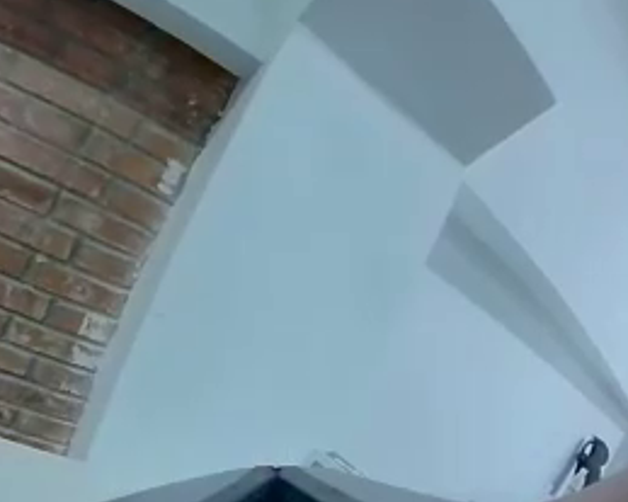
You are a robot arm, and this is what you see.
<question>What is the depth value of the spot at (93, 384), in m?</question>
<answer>0.531 metres</answer>
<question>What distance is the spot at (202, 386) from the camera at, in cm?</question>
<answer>49.1 centimetres</answer>
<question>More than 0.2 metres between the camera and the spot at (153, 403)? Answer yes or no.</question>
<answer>yes</answer>
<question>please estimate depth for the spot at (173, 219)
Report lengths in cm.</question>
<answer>52.0 centimetres</answer>
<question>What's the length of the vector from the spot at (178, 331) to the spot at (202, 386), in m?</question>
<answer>0.096 metres</answer>
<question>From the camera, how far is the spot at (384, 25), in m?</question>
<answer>0.479 metres</answer>
